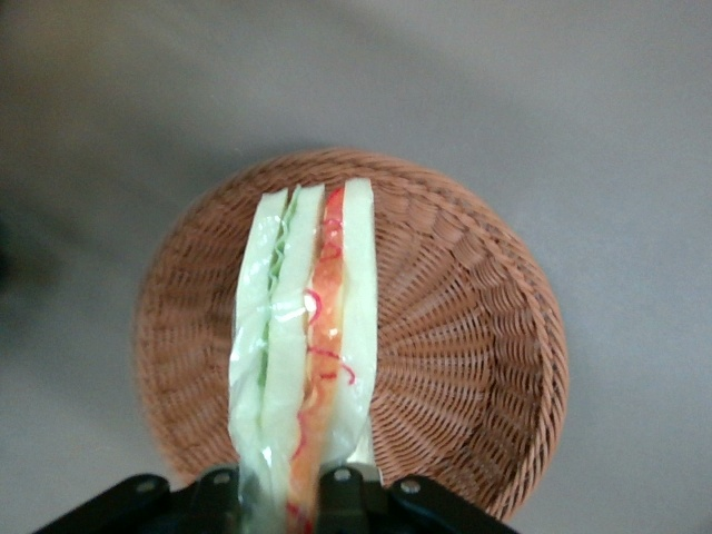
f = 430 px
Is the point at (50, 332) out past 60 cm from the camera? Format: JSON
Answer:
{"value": false}
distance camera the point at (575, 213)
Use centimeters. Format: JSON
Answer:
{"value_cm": 30.0}
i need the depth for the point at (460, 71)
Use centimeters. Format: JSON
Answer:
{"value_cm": 29.6}
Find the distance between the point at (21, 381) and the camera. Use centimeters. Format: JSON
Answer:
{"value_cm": 38.4}
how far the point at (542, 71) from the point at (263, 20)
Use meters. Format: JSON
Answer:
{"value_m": 0.199}
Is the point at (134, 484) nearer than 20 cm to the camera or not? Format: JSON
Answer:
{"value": true}
